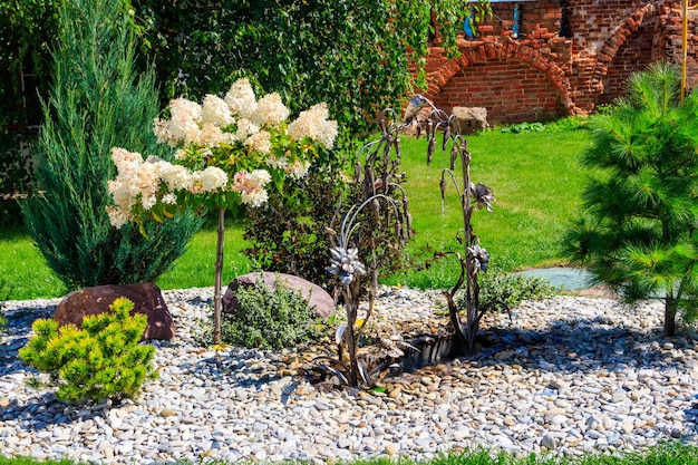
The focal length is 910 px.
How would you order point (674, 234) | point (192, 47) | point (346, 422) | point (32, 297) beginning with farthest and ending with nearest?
1. point (192, 47)
2. point (32, 297)
3. point (674, 234)
4. point (346, 422)

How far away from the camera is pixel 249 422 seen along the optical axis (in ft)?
14.9

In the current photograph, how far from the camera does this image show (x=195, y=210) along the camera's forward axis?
5.32 meters

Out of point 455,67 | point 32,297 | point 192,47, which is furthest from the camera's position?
point 455,67

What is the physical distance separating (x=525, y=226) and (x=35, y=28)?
5639mm

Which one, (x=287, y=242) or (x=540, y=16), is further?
(x=540, y=16)

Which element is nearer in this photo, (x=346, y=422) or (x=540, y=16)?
(x=346, y=422)

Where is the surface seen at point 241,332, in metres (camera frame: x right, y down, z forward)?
(-0.67, 0.62, 5.63)

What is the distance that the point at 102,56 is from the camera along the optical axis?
6.45 m

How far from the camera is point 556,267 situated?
8.32 metres

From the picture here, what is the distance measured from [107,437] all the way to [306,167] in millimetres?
1984

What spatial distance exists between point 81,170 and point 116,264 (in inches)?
27.3

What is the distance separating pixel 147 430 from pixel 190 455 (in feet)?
1.27

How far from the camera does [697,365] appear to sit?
5.21m

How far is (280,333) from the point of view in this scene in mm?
5566

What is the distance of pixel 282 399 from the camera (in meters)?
4.79

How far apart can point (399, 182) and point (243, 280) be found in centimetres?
134

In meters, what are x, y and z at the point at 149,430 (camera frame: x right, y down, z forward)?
(-0.98, 0.97, 4.46)

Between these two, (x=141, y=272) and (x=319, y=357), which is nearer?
(x=319, y=357)

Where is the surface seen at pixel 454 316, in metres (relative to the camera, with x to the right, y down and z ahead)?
(0.64, 0.51, 5.52)

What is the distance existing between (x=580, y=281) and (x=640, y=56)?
1161 centimetres

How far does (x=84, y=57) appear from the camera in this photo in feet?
20.9

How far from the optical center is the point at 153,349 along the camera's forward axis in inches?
188
